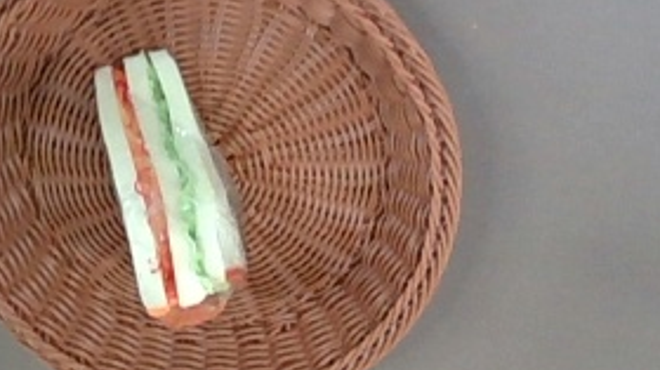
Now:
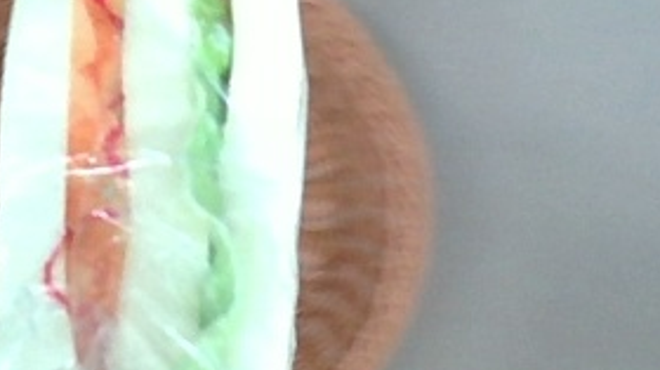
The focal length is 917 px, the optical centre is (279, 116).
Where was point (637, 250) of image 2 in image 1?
out of view
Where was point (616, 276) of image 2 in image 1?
[650, 213]
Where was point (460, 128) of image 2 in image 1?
[494, 83]
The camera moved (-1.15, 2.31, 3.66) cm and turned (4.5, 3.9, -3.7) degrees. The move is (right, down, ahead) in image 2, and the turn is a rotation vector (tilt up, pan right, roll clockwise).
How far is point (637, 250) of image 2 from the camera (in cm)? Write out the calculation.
In image 1: out of view, so can't triangulate
Depth: about 51.6 cm
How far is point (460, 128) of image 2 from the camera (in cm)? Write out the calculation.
In image 1: (494, 83)
Lens distortion: small
With the camera's turn undone = (494, 83) rotated by (-4.5, -3.9, 3.7) degrees = (429, 167)
Shift in y = 167 - 128 = 39 px
Pixels from centre = 167 - 116 = 51 px
Depth = (focal length * move down - pixels from centre * move ahead) / shift = (917 * 2.31 - 51 * 3.66) / 39 = (2118.27 - 186.66) / 39 = 1931.61 / 39 = 49.5 cm
